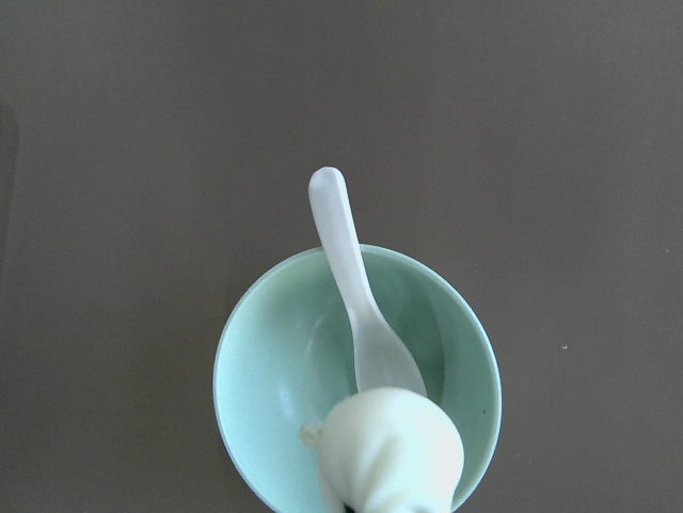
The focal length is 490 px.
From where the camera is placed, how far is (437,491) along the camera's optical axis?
14.6cm

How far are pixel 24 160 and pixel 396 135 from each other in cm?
26.0

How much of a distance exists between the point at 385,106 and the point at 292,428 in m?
0.185

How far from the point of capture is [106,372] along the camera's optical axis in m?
0.320

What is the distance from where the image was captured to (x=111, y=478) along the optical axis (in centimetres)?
31.5

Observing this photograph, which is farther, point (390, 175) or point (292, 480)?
point (390, 175)

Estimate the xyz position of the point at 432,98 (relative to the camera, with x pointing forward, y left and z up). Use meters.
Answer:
(0.275, -0.050, 0.087)

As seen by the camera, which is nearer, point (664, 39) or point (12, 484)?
point (664, 39)

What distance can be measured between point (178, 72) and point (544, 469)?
0.315 meters

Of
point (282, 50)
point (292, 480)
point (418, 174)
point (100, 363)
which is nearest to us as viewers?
point (292, 480)

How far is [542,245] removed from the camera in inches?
10.18

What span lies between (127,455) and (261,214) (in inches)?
6.94

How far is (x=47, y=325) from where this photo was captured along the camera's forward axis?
13.10 inches

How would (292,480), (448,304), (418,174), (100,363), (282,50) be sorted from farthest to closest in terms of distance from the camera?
(100,363)
(282,50)
(418,174)
(292,480)
(448,304)

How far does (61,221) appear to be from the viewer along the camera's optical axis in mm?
333

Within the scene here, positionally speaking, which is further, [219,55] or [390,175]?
[219,55]

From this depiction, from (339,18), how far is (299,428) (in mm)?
234

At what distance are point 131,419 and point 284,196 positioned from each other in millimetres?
172

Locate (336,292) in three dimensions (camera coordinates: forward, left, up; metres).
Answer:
(0.253, 0.003, -0.019)

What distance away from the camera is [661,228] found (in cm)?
24.5

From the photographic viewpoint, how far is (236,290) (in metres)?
0.300

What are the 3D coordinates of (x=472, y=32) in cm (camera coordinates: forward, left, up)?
(27.2, -7.1, 12.2)

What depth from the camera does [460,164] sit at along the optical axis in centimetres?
27.0
